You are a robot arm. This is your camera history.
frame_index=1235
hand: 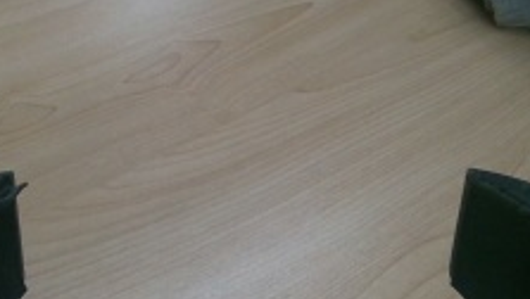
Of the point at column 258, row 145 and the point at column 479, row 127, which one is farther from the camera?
point at column 479, row 127
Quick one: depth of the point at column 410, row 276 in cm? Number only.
23.3
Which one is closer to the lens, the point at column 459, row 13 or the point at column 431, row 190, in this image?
point at column 431, row 190
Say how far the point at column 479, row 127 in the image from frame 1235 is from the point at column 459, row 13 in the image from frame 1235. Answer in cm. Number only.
9.6
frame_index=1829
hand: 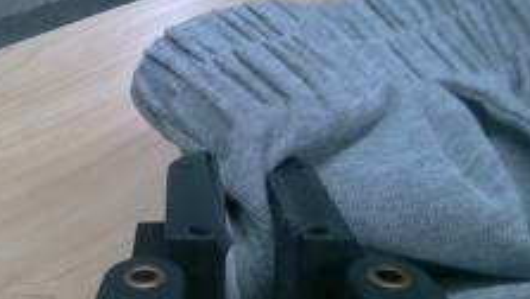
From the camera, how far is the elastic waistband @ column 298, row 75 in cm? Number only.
14.2
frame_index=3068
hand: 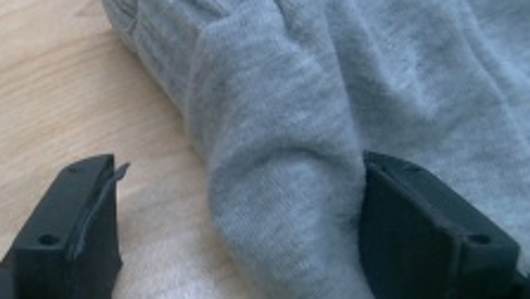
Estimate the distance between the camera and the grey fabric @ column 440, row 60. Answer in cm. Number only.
10.8
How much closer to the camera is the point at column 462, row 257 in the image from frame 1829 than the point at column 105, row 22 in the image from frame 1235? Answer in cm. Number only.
15.6
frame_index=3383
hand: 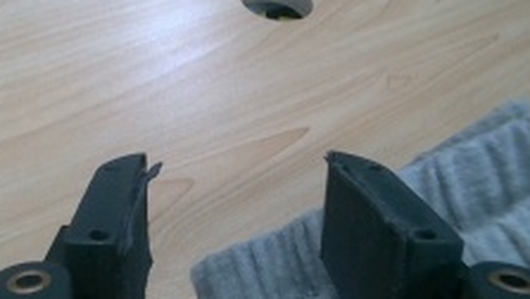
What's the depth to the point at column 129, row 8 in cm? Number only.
31.8
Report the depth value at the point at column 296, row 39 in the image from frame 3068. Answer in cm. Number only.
9.4
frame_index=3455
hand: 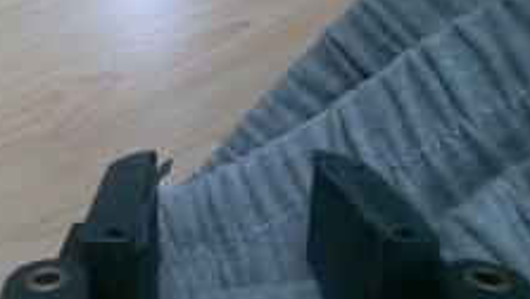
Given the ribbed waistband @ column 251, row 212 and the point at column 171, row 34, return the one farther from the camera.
point at column 171, row 34
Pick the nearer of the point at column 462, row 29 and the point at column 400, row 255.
point at column 400, row 255
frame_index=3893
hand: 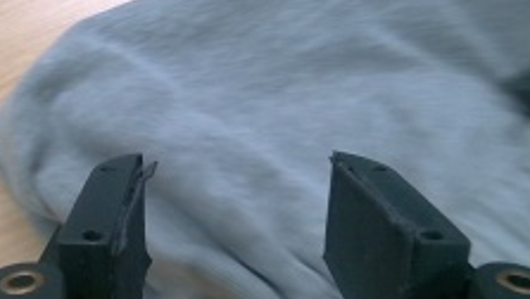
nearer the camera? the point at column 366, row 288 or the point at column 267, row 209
point at column 366, row 288
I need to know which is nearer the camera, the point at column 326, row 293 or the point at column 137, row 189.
point at column 137, row 189
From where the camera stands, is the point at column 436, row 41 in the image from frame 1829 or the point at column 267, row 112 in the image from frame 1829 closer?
point at column 267, row 112 in the image from frame 1829
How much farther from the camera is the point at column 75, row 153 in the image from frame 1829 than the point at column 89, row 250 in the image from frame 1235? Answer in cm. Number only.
7.4
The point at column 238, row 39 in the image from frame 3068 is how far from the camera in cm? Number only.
9.0
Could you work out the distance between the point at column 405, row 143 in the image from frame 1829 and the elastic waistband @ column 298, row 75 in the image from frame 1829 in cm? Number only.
3.3
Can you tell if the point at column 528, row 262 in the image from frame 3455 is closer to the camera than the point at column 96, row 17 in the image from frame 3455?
yes
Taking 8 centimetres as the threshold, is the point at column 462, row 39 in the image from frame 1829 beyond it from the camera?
yes
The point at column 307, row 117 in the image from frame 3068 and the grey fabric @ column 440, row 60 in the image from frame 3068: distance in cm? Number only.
3.4
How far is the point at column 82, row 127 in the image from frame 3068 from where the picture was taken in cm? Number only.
11.9
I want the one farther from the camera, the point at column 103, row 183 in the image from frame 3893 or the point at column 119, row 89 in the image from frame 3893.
point at column 119, row 89 in the image from frame 3893
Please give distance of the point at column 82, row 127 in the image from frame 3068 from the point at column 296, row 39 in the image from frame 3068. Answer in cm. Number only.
5.6
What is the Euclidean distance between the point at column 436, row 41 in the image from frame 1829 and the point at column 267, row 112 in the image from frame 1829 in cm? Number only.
8.0
